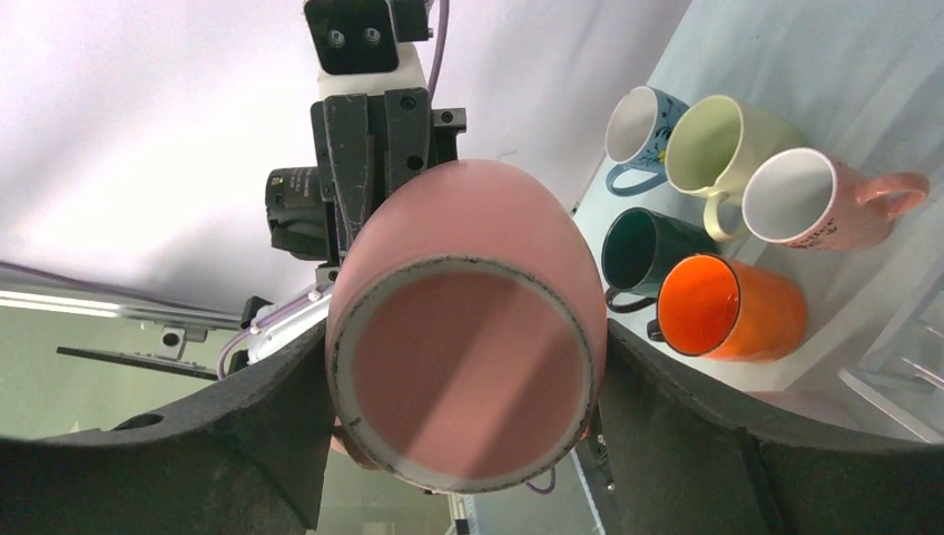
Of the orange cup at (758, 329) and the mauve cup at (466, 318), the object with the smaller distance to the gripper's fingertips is the mauve cup.
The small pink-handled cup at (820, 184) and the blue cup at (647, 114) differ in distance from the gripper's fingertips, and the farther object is the blue cup.
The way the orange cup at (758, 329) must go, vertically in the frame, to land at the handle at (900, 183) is up.
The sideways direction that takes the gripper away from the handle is left.
